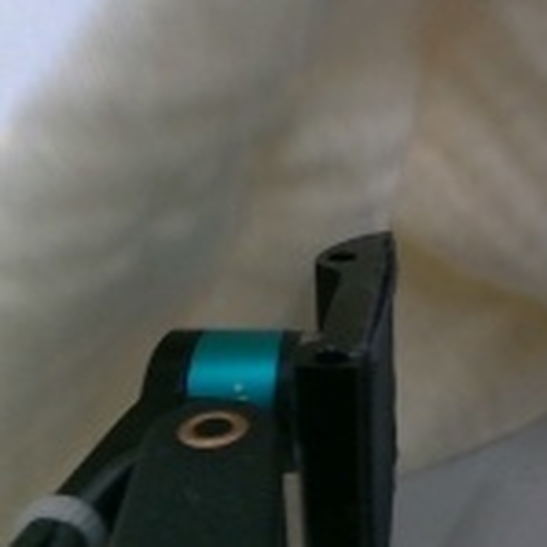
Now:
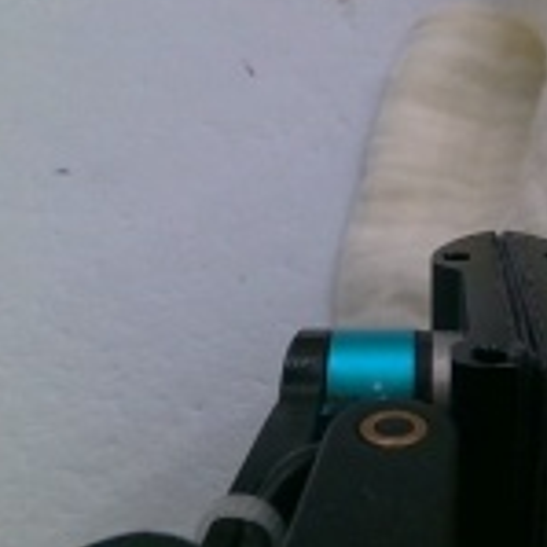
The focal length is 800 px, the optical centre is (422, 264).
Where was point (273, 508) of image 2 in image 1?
on the gripper
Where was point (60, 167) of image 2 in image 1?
out of view
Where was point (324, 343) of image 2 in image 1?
on the gripper
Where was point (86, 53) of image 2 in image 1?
out of view
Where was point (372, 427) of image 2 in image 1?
on the gripper
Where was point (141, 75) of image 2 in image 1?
out of view
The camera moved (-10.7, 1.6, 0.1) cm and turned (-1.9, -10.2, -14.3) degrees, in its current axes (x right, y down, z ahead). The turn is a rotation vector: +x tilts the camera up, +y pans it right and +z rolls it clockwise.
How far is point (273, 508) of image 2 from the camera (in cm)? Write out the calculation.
In image 1: it moves with the camera, so can't triangulate
Depth by eye ≈ 7.2 cm
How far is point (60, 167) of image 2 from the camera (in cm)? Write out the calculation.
In image 1: out of view, so can't triangulate
Depth by eye ≈ 14.1 cm
